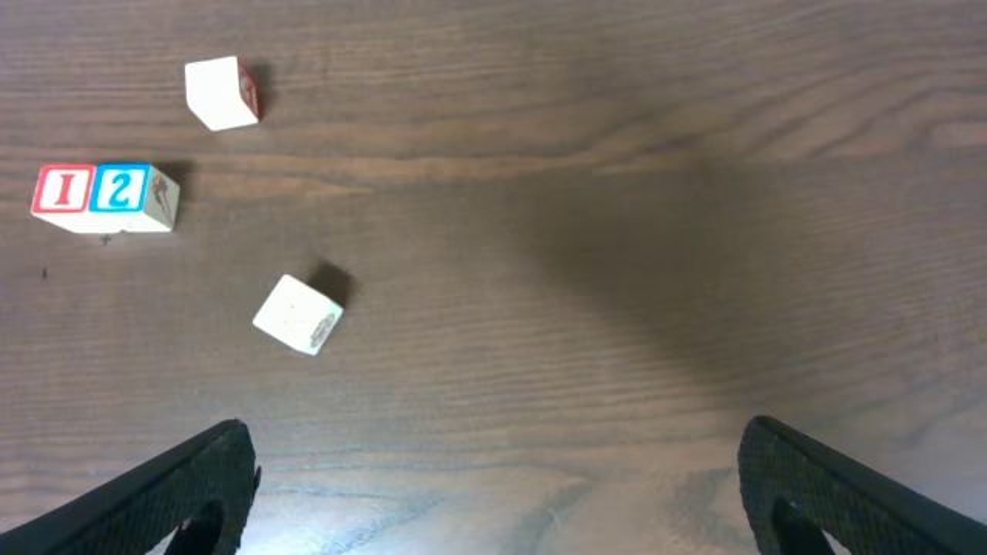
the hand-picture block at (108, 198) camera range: 0.27 metres
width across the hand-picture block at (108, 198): 0.04 metres
